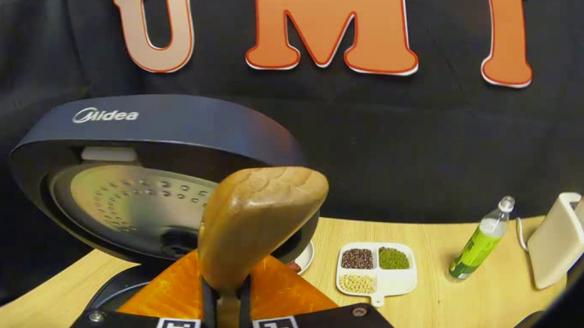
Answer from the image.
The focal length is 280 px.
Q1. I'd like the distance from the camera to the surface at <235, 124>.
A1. The surface at <235, 124> has a depth from the camera of 4.6 inches.

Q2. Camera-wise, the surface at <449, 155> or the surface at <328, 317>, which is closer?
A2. The nearer to the camera, of the surface at <449, 155> and the surface at <328, 317>, is the surface at <328, 317>.

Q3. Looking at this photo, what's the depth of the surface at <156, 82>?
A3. The distance between the lens and the surface at <156, 82> is 24.1 inches.

